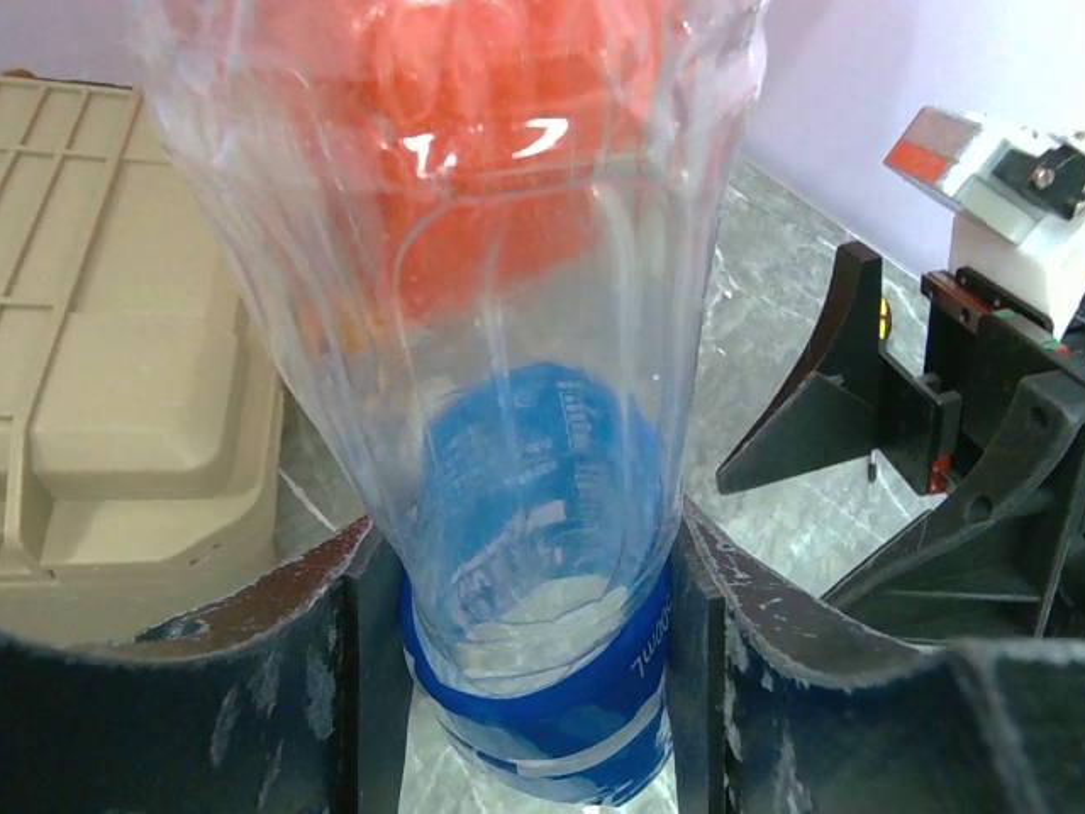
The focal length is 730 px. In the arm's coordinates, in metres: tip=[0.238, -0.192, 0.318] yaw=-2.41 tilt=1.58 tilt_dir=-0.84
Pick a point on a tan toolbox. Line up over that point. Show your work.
Tan toolbox: pixel (73, 390)
Spot straight below the gripper: (548, 497)
Error right in the picture ≈ -0.146 m
Error up in the picture ≈ 0.074 m
Picture right, in the arm's axes = (cos(yaw), sin(yaw)) = (cos(-2.41), sin(-2.41)) = (-0.744, -0.668)
Picture up, in the arm's axes = (-sin(yaw), cos(yaw)) = (0.668, -0.744)
Move = error right × picture right + error up × picture up = -0.146 × (-0.744, -0.668) + 0.074 × (0.668, -0.744) = (0.158, 0.042) m
Target = tip + move = (0.238, -0.192) + (0.158, 0.042) = (0.396, -0.150) m
Distance to move = √(0.158² + 0.042²) = 0.163 m
Lined up before moving (within 0.02 m)? 0.163 ≥ 0.02, so no
